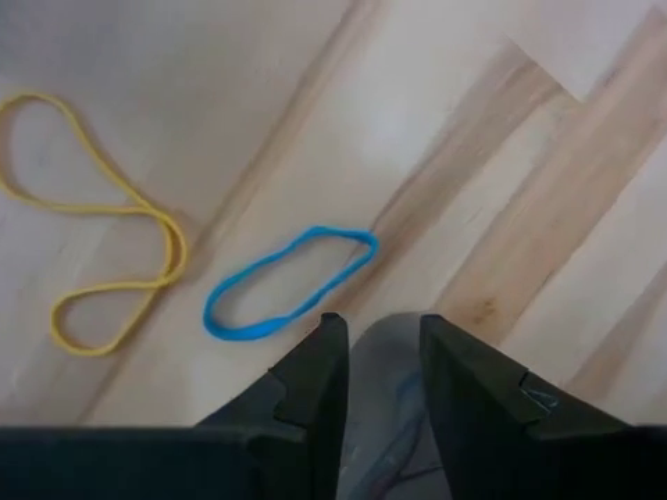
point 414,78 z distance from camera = 0.178 m
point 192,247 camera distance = 0.184 m
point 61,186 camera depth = 0.172 m
